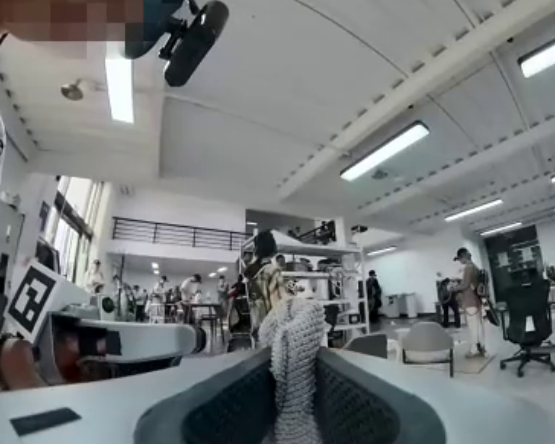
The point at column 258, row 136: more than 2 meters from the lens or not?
Yes
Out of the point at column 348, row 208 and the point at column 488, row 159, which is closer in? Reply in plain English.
Going with the point at column 488, row 159.
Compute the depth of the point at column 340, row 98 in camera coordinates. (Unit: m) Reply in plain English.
Close to 2.1 meters.
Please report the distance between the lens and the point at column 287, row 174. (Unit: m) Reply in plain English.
I'd say 3.6 meters.
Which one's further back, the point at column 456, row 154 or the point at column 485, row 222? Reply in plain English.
That would be the point at column 485, row 222.
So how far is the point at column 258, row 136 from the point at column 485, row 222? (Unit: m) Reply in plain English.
About 5.4 meters, straight-line.
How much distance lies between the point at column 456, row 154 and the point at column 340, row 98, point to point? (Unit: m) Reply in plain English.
Estimated: 2.2 meters.
